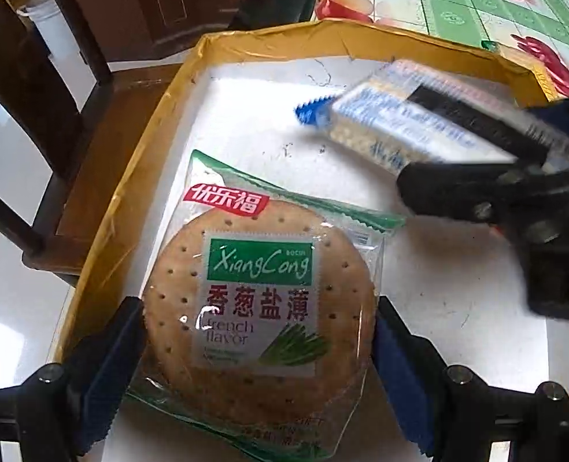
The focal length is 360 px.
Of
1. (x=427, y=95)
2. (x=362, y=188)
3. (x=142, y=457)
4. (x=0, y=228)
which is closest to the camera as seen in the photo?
(x=142, y=457)

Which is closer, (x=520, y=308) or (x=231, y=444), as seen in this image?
(x=231, y=444)

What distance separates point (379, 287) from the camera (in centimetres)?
13.5

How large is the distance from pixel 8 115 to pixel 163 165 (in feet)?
5.854

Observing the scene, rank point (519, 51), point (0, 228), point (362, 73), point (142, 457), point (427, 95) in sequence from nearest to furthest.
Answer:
point (142, 457), point (427, 95), point (362, 73), point (519, 51), point (0, 228)

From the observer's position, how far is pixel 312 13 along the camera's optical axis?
0.220 m

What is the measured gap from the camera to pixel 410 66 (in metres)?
0.137

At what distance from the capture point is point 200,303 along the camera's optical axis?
0.105m

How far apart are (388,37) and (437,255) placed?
0.357ft

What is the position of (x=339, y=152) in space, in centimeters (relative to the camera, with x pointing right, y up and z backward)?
(2.5, 3.6, -16.0)

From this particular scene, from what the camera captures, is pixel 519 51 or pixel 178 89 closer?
pixel 178 89

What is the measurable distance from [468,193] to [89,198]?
0.511 metres

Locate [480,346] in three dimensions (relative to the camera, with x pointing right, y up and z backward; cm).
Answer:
(8.1, -4.8, -12.5)

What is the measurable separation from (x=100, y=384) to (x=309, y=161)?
124mm

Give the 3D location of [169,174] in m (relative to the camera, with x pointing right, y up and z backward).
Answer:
(-0.049, 0.024, -0.146)

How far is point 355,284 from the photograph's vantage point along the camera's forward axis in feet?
0.357

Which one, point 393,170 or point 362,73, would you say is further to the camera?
point 362,73

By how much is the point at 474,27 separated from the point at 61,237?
0.564 meters

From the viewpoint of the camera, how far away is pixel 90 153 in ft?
1.673

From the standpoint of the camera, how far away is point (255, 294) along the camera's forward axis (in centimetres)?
10.6

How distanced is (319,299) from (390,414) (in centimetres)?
5.5

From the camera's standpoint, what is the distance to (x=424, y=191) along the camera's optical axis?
0.110 m

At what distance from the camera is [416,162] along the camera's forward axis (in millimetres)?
113
